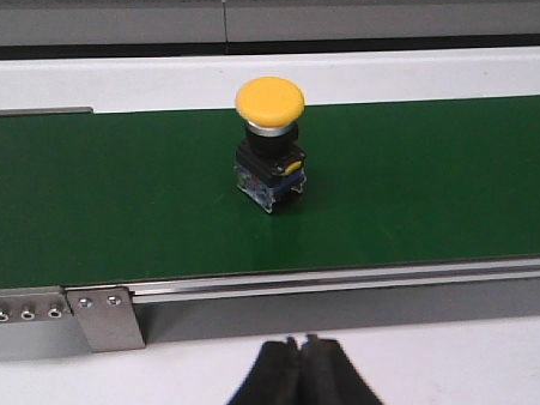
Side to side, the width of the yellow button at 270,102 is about 3.6 centimetres.
